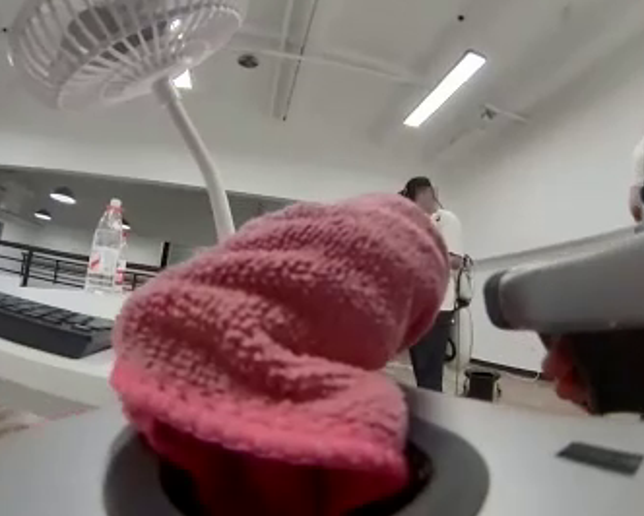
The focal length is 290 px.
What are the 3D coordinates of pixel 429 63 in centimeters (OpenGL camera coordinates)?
(122.9, 208.0, -271.2)

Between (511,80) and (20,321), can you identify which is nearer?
(20,321)

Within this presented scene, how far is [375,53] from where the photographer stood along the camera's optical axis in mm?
2670

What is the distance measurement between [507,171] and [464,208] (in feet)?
2.861

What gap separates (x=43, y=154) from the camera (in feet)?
9.113

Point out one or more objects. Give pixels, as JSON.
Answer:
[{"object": "clear bottle", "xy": [109, 251]}, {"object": "fan", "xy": [128, 14]}, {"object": "cloth", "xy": [282, 344]}]

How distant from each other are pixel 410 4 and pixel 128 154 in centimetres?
368.2

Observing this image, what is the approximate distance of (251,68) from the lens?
2.979 metres

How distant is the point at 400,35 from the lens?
241.7cm

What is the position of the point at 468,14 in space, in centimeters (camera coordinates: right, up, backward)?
(141.1, 214.9, -200.7)

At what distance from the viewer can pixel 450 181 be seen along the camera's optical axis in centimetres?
429.9

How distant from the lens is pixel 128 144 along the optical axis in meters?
3.165

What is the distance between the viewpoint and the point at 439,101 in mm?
2529

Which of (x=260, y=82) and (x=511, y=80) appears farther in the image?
(x=260, y=82)

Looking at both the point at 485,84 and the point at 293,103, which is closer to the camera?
the point at 485,84

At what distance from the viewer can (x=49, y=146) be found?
9.209 ft

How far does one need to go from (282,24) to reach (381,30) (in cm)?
100.9

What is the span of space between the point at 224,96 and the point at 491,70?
333.0cm
